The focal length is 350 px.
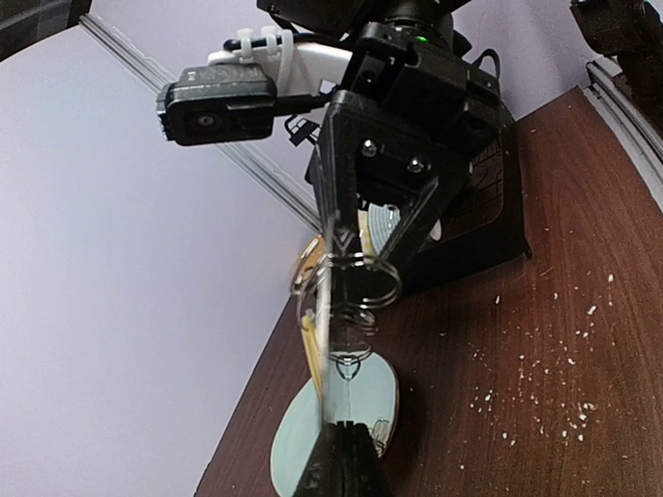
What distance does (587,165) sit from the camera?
32.4 centimetres

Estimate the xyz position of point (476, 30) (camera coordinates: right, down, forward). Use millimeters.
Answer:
(227, -386, 473)

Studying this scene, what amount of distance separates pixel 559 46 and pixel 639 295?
47.5cm

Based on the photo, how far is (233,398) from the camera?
62.2 centimetres

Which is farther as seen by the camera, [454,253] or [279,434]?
[279,434]

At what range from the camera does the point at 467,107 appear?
11.9 cm

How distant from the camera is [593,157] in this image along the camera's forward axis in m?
0.32

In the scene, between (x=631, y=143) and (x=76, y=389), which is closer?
(x=631, y=143)

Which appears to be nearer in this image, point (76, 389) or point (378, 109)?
point (378, 109)

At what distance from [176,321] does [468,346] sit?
531 mm

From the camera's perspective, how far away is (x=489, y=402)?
252 millimetres

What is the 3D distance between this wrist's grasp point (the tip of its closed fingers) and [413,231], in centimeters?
8.1

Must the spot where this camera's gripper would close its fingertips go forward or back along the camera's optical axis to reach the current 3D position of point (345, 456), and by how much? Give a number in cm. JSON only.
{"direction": "back", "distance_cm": 2.0}

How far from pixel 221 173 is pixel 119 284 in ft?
1.21

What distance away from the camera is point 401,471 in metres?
0.27

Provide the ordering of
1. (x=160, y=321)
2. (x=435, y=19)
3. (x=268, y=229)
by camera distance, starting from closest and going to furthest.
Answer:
(x=435, y=19)
(x=160, y=321)
(x=268, y=229)

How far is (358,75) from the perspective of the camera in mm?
131

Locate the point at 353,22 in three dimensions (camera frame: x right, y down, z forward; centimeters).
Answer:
(0.7, -13.6, 16.9)

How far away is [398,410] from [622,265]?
248 millimetres

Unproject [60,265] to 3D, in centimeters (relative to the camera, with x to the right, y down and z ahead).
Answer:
(-51.4, 1.2, 49.5)

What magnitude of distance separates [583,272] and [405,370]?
0.674 feet

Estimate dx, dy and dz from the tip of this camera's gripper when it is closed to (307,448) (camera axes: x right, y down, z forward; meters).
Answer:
(-0.041, 0.170, 0.273)

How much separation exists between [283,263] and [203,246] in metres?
0.20

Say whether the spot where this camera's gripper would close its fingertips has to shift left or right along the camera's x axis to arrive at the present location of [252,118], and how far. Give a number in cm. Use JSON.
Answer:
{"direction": "left", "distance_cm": 4.0}

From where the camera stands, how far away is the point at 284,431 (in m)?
0.40

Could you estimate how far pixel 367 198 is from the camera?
16.3cm

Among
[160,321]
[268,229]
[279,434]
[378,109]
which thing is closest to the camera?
[378,109]
